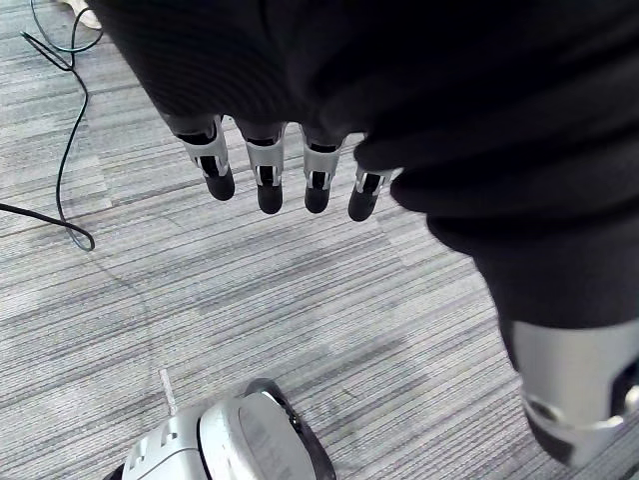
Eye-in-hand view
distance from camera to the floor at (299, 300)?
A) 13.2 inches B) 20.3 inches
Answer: B
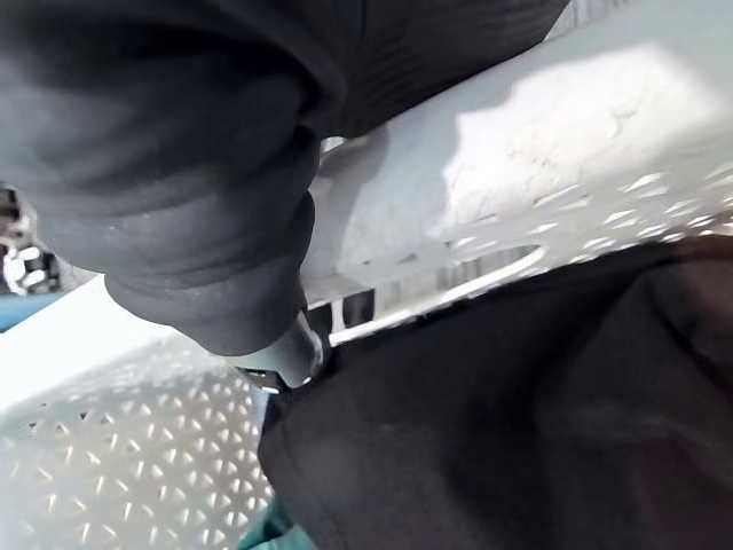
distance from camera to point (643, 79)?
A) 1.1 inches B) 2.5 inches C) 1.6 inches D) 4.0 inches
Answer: B
